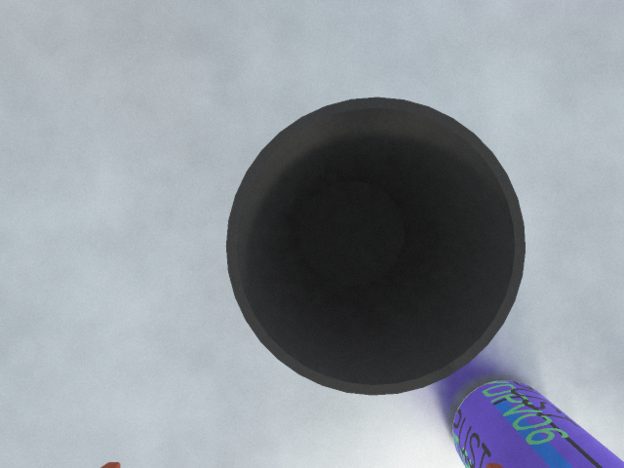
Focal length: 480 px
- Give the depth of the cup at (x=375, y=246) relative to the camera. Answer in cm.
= 24.5
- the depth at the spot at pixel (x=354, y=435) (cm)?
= 25.3
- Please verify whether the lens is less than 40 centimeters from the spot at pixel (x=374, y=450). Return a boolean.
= true
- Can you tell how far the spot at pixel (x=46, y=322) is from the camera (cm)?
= 25.4
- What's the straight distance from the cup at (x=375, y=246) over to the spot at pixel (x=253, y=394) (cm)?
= 10.1
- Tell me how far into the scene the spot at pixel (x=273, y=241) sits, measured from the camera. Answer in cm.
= 18.5
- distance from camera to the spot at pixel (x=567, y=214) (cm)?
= 24.6
